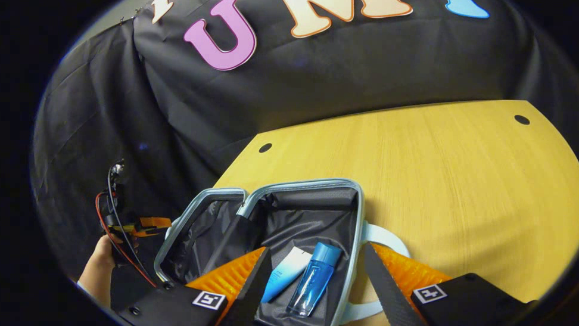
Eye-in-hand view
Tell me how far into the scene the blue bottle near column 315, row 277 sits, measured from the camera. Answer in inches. 8.9 inches
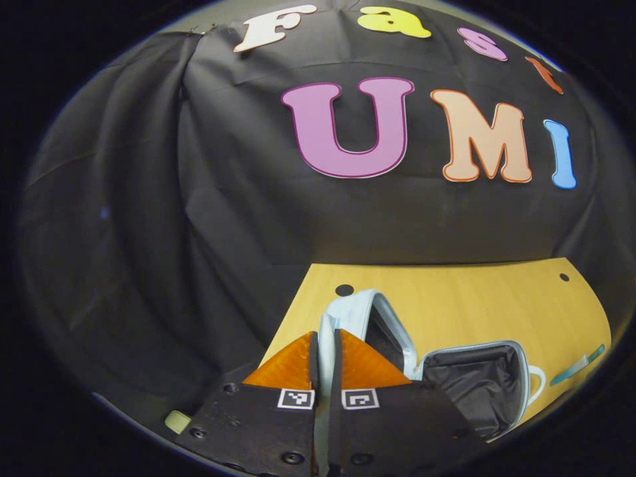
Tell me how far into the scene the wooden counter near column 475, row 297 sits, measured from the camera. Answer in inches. 17.5 inches
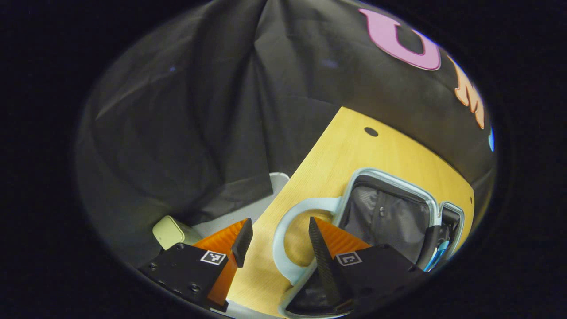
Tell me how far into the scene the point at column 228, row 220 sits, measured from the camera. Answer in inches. 30.6 inches
